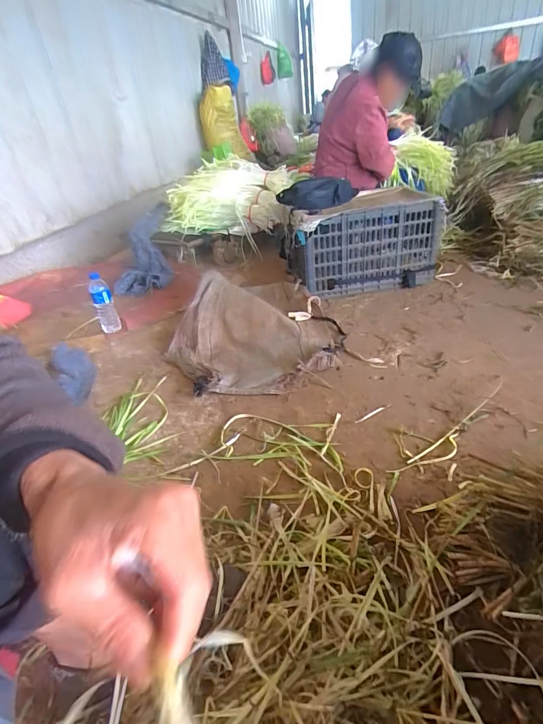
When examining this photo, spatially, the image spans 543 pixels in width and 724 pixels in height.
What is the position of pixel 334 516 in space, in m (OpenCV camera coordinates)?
(0.108, 0.266, 0.659)

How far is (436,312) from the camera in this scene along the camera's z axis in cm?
126.4

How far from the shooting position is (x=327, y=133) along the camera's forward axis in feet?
5.667

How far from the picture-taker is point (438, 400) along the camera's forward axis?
2.957ft

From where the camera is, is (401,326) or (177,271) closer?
(401,326)

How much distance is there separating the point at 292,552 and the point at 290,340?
673mm

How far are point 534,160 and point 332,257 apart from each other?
1232mm

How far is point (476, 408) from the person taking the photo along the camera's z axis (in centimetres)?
84.5

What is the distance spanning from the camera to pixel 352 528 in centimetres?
62.9

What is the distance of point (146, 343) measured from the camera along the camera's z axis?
1312mm

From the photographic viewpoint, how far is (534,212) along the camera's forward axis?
1.723m

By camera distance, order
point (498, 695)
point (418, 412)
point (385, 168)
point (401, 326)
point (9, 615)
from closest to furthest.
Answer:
point (9, 615) → point (498, 695) → point (418, 412) → point (401, 326) → point (385, 168)

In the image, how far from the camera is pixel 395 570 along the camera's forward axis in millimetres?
575

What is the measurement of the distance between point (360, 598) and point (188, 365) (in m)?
0.741

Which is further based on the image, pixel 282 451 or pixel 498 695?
pixel 282 451

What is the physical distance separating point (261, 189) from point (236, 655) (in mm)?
1783

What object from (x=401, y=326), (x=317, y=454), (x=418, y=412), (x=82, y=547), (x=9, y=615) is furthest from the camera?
(x=401, y=326)

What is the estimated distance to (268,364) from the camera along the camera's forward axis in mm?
1081

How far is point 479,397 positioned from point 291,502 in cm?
49.8

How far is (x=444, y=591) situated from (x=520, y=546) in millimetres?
130

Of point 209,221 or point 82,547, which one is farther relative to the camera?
point 209,221

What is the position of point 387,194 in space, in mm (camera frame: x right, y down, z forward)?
(463, -670, 1533)

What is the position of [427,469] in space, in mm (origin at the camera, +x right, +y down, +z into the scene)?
(299, 206, 737)
